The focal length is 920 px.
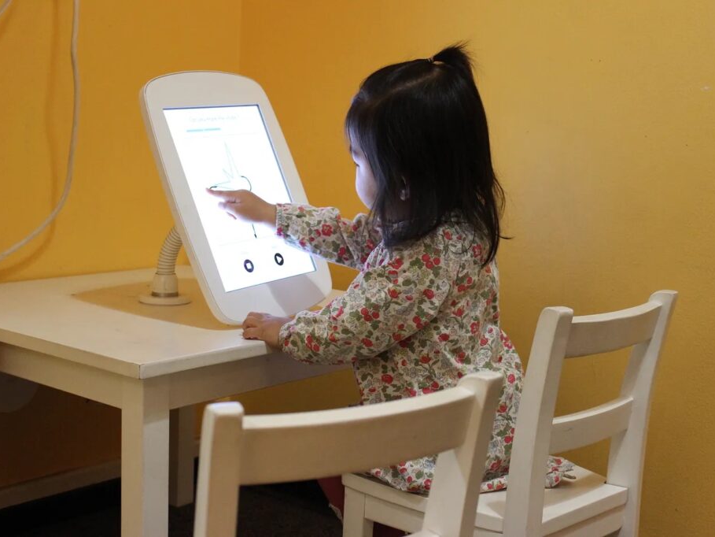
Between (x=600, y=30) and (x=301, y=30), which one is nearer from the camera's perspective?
(x=600, y=30)

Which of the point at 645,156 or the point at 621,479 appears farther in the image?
the point at 645,156

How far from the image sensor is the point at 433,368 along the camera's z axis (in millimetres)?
1281

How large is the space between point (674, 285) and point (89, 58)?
118 centimetres

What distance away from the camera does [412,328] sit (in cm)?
124

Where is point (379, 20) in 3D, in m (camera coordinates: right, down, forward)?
(0.05, -0.51, 1.90)

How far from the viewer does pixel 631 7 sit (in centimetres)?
156

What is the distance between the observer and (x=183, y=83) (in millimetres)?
1449

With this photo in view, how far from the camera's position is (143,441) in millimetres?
1145

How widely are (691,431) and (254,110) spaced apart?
0.92m

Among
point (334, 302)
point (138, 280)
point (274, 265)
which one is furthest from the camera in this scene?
point (138, 280)

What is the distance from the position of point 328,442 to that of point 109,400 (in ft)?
1.87

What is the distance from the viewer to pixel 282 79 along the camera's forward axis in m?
2.08

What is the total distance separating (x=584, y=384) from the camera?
1673 mm

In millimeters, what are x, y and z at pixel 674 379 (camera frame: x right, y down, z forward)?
(536, 188, 1560)

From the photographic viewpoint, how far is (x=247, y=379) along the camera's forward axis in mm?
1321

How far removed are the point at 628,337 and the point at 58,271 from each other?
1125mm

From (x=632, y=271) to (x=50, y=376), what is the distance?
3.17ft

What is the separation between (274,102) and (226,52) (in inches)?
6.2

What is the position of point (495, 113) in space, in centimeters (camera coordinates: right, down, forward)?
(26, -29, 175)

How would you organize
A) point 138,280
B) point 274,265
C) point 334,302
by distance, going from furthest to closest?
point 138,280, point 274,265, point 334,302

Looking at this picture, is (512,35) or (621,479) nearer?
(621,479)

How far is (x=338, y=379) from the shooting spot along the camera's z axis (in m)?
2.05
